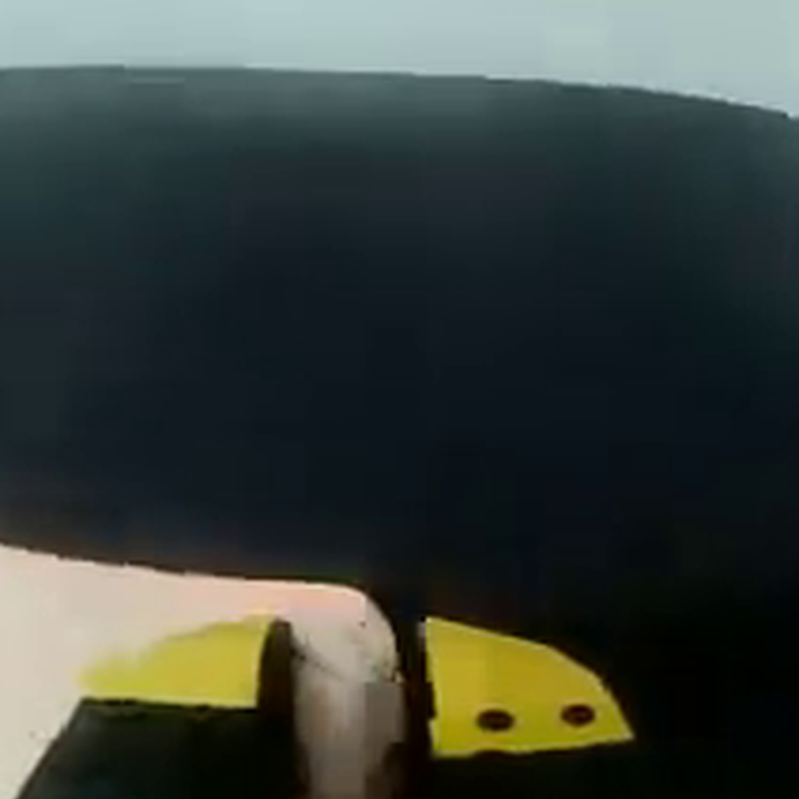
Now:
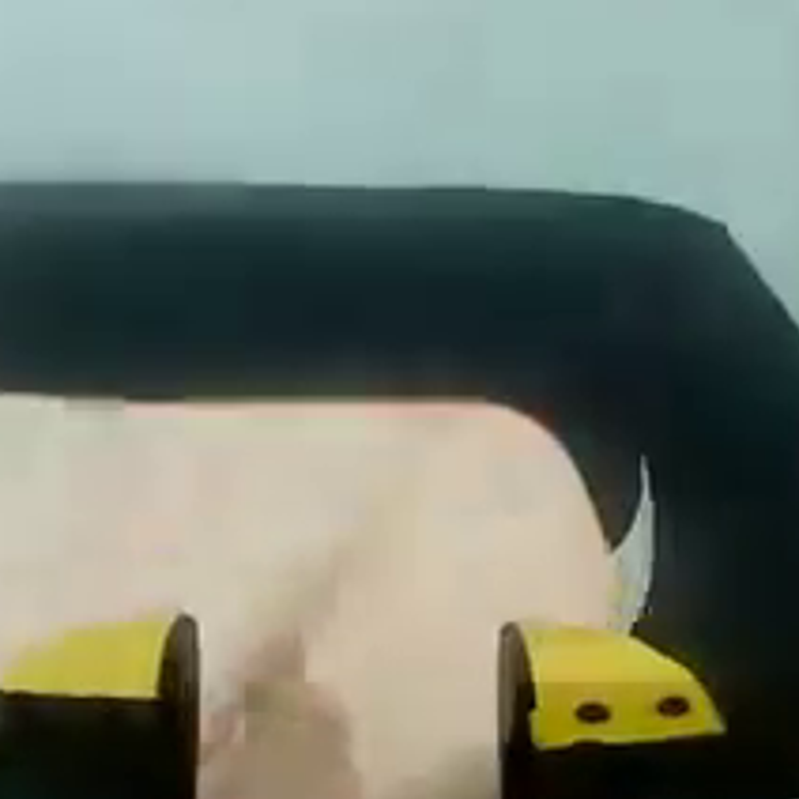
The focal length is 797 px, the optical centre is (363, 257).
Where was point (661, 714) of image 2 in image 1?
on the gripper
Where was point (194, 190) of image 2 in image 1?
[197, 81]
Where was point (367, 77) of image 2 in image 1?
out of view
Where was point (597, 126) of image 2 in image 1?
[736, 12]
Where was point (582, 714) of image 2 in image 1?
on the gripper
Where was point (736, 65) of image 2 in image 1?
out of view
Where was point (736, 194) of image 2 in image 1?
out of view
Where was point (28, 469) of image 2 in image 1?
out of view
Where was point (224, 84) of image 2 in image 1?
out of view
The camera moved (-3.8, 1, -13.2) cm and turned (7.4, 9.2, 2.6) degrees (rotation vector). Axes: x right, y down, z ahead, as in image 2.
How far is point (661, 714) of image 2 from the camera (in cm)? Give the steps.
Match in image 1: it moves with the camera, so can't triangulate
Depth by eye ≈ 7.5 cm
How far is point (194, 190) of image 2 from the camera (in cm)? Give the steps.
Match in image 1: (197, 81)
Lens distortion: small
Corrected for the turn = (197, 81) rotated by (-7.4, -9.2, -2.6) degrees = (56, 192)
Parallax in x = 56 − 194 = -138 px
Pixels from centre = 56 − 363 = -307 px
Depth = (focal length × move right − pixels from centre × move ahead) ÷ parallax = (797 × (-3.8) − (-307) × (-13.2)) ÷ (-138) = (-3028.6 − 4052.4) ÷ (-138) = -7081 ÷ (-138) = 51.3 cm
